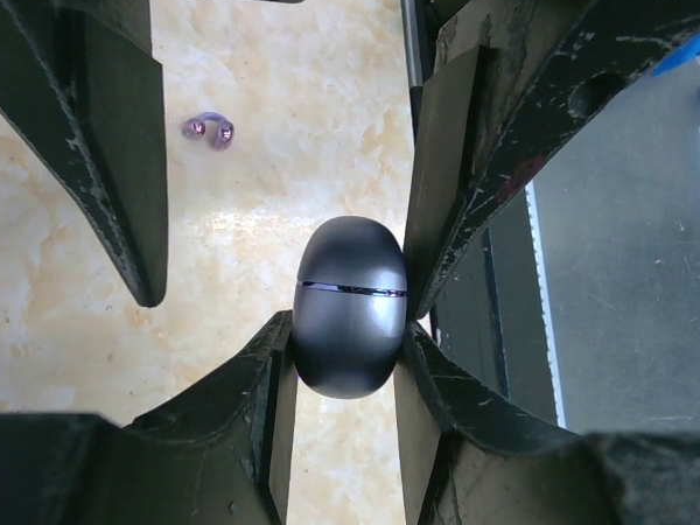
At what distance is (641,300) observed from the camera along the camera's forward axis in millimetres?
519

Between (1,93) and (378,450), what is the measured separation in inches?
12.27

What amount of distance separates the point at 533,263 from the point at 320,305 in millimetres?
377

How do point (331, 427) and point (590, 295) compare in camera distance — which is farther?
point (590, 295)

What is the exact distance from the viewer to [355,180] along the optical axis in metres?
0.376

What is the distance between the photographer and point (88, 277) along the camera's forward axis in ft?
0.894

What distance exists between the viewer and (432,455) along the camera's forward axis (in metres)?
0.065

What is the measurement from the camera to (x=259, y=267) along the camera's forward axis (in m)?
0.324

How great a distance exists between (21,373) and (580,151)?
1.686ft

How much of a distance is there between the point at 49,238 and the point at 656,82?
27.14 inches

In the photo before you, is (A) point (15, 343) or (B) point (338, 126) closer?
(A) point (15, 343)

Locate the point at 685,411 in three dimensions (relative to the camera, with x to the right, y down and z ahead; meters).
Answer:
(0.347, 0.154, 0.520)

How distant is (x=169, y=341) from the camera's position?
287mm

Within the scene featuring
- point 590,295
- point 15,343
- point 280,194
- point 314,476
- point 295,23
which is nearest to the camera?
point 15,343

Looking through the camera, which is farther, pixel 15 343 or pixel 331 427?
pixel 331 427

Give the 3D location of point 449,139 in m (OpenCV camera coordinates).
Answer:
(0.021, -0.026, 0.106)

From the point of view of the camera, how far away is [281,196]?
0.342m

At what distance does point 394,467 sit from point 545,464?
13.02 inches

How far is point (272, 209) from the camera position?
33.7 centimetres

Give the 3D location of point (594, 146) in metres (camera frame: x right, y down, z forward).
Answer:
(0.259, -0.123, 0.535)

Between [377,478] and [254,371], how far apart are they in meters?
0.271

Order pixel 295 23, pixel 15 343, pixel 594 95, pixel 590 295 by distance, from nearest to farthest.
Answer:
pixel 594 95 → pixel 15 343 → pixel 295 23 → pixel 590 295

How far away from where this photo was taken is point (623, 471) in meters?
0.032
